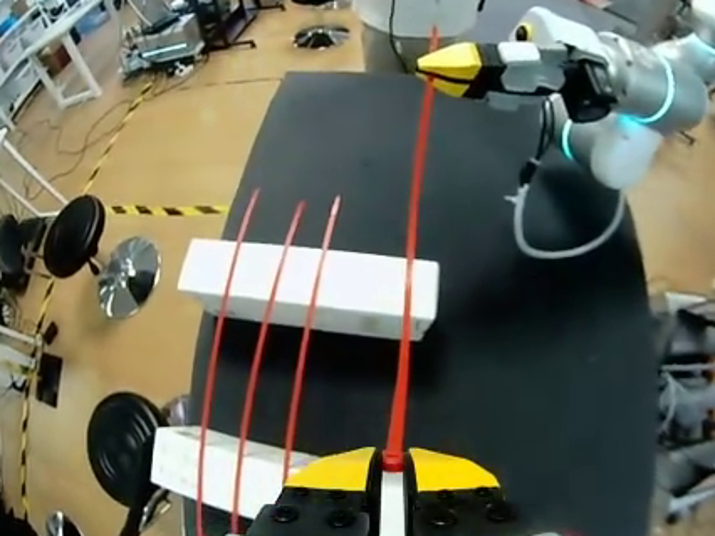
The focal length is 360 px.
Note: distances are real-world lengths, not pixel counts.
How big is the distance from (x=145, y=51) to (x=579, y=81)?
269.3 cm

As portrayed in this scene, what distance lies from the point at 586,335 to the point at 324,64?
2.001 metres

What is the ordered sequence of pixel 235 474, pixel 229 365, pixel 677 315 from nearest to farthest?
pixel 235 474 → pixel 229 365 → pixel 677 315

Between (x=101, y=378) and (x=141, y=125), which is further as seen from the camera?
(x=141, y=125)

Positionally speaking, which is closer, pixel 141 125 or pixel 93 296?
pixel 93 296

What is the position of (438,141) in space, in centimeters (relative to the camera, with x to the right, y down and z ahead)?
(13.3, -21.6, 56.8)

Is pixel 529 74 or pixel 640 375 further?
pixel 640 375

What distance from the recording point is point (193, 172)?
156.2cm

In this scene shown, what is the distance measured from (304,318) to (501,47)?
33.9 cm

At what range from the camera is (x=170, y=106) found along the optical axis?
1.801 metres

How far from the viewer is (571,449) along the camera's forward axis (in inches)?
14.39

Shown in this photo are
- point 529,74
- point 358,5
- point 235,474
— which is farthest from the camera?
point 358,5

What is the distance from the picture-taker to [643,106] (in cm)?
27.0

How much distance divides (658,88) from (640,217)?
1649mm

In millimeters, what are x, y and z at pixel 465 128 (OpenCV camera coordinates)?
(186, -253, 582)

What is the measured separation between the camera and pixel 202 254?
0.371 m

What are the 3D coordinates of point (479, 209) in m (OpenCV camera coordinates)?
(0.182, -0.091, 0.512)

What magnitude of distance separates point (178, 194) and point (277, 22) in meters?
1.612

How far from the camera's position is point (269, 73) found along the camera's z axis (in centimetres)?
184.7

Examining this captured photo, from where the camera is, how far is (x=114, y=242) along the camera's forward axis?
144.0cm

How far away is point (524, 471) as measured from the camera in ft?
1.184

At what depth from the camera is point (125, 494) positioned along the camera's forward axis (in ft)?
2.099

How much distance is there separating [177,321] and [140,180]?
847 mm
